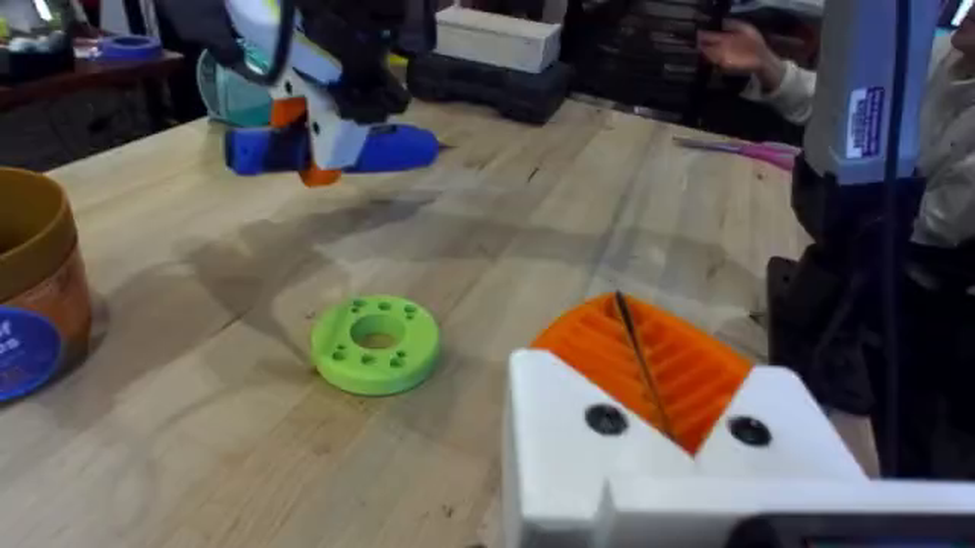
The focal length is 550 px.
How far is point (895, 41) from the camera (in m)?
0.327
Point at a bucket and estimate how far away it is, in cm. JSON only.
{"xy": [46, 302], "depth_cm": 31.9}
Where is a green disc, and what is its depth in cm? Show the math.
Position in the image: (377, 334)
Edges: (313, 345), (437, 345)
Apparent span = 437 - 313 = 124 px
Physical span ≈ 8.4 cm
Distance = focal length × physical span / apparent span = 550 × 8.4 / 124 = 37.3 cm
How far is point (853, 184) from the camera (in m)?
0.363
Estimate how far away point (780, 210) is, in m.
0.683
